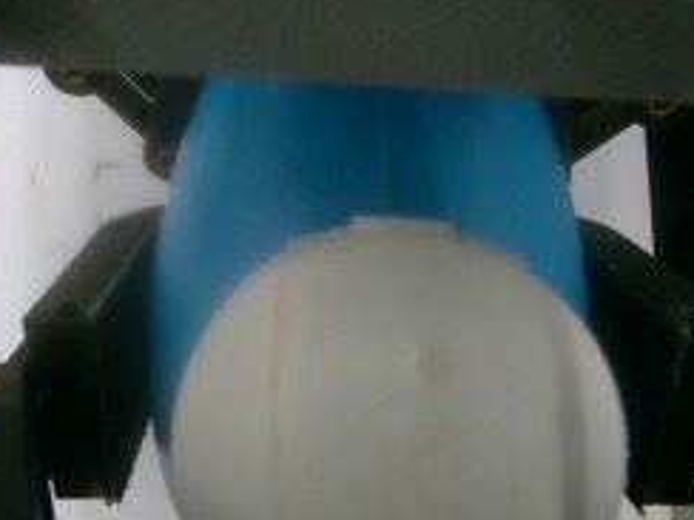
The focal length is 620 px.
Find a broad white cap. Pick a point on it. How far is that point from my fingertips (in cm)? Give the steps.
Where the fingertips would meet: at (346, 265), depth: about 11.2 cm
Broad white cap: at (402, 424), depth: about 5.7 cm
Forward = object depth - fingertip depth = 5.7 - 11.2 = -5.5 cm
Right of the fingertips: about 0.0 cm
Down from the fingertips: about 1.2 cm
Straight-line distance = sqrt(forward^2 + right^2 + down^2) = sqrt((-5.5)^2 + 0.0^2 + 1.2^2) = 5.6 cm
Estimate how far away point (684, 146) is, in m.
0.369
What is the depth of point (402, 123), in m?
0.072
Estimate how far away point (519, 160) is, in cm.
7.6
